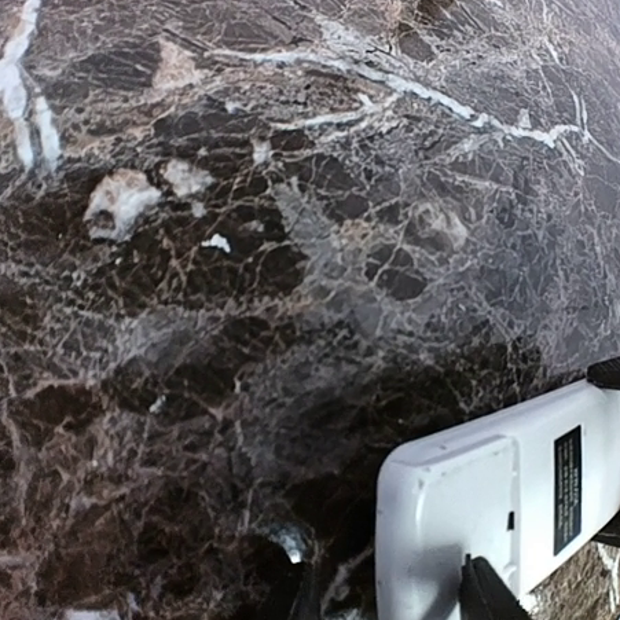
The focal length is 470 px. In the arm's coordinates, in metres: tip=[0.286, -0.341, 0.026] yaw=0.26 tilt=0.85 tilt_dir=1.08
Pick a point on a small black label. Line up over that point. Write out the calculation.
Small black label: at (569, 446)
Going straight down, the gripper lands at: (390, 580)
Offset right in the image ~ 0.061 m
Offset up in the image ~ 0.024 m
Image right, in the arm's axes = (cos(yaw), sin(yaw)) = (cos(0.26), sin(0.26)) = (0.966, 0.257)
Image up, in the arm's axes = (-sin(yaw), cos(yaw)) = (-0.257, 0.966)
Move = offset right * image right + offset up * image up = 0.061 * (0.966, 0.257) + 0.024 * (-0.257, 0.966) = (0.053, 0.039) m
Goal = tip + move = (0.286, -0.341) + (0.053, 0.039) = (0.339, -0.302) m
Distance to move = sqrt(0.053**2 + 0.039**2) = 0.066 m
Lined up before the move (within 0.02 m)? 0.066 >= 0.02, so no
